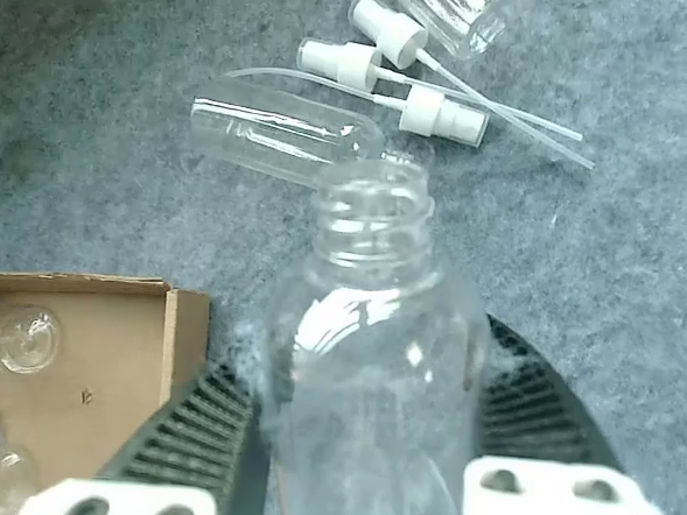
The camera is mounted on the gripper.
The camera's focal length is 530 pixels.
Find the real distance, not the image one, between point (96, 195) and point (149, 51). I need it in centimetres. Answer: 9.0
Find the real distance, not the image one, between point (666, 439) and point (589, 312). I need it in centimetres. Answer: 6.3
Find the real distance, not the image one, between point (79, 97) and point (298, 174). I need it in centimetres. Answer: 14.5
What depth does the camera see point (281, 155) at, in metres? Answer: 0.286
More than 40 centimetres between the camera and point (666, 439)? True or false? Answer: False
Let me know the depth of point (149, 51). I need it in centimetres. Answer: 30.8
